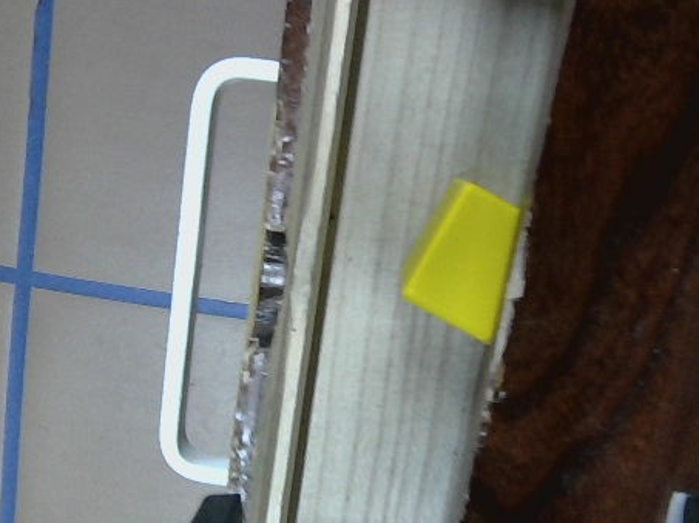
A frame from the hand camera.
Relative to the camera, the surface at (88, 42) sits at a depth of 17.0 inches.
Measured point to point, the surface at (310, 310) and the surface at (88, 42) are 9.7 inches apart.
The distance between the lens and the surface at (491, 438) is 9.3 inches.
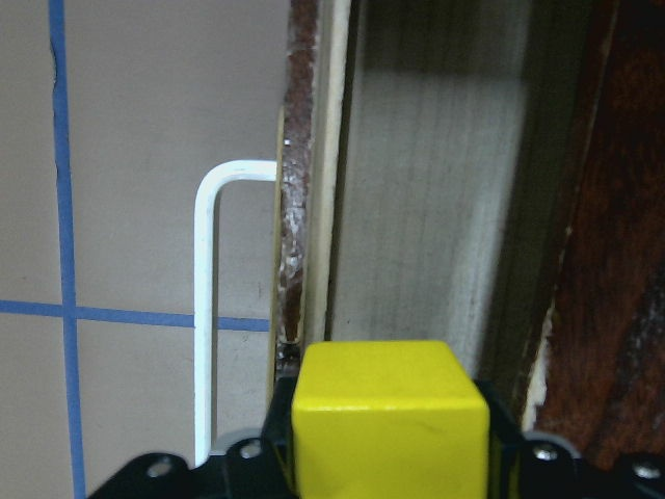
Relative to the camera, the white handle at (204, 301) sits at a depth of 7.5 inches.
Measured point to point, the white handle at (204, 301) and the block at (389, 415) are 3.8 inches apart.
The distance between the lens and the surface at (152, 471) is 3.8 inches.
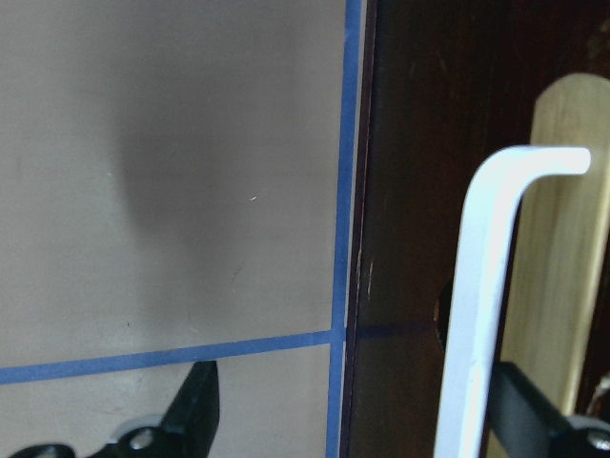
Relative to the camera, the surface at (520, 420) sits at a depth of 4.7 inches.
Measured point to point, the white handle at (481, 286) and the surface at (391, 367) are 6.5 inches apart.
The distance between the lens and the surface at (519, 116) is 7.1 inches.
